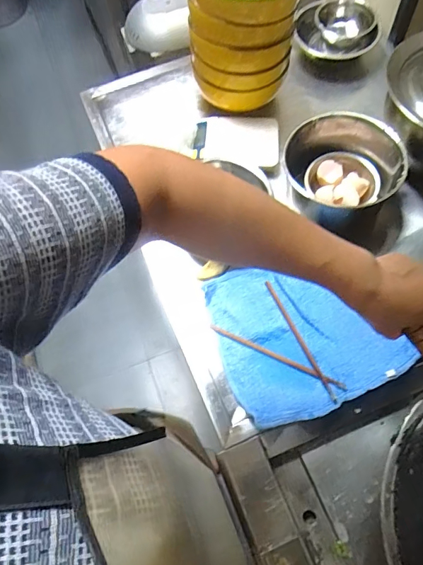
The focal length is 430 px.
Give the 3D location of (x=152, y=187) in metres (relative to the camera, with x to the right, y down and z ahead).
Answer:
(-0.046, -0.075, 0.337)

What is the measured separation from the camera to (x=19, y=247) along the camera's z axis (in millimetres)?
229

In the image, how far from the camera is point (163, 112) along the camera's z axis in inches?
39.56

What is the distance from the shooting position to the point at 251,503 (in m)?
0.59

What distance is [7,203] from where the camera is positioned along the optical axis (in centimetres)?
23.3

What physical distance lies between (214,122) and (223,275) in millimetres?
333

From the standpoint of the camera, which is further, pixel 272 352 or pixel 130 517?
pixel 272 352

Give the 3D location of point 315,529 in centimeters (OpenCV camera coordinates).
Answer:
(14.8, 35.3, 60.1)

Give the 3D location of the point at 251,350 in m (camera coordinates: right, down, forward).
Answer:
(0.063, 0.107, 0.665)

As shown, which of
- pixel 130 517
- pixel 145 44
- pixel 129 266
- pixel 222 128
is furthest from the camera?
pixel 129 266

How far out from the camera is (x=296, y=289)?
2.297ft

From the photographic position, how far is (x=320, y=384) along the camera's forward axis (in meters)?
0.63

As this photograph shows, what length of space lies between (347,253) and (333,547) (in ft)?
1.46

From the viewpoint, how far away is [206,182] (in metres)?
0.35

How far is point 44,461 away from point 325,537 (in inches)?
21.26

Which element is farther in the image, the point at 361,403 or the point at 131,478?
the point at 361,403

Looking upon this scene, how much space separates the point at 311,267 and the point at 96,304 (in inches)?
46.66

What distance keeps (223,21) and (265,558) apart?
766 millimetres

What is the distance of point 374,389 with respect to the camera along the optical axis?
2.067ft

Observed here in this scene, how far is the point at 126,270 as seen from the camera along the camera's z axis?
1.42 meters

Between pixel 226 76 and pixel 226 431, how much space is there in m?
0.61

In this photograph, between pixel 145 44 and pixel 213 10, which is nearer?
pixel 213 10

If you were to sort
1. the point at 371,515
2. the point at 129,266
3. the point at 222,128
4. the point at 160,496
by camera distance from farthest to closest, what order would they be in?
the point at 129,266 > the point at 222,128 > the point at 371,515 > the point at 160,496
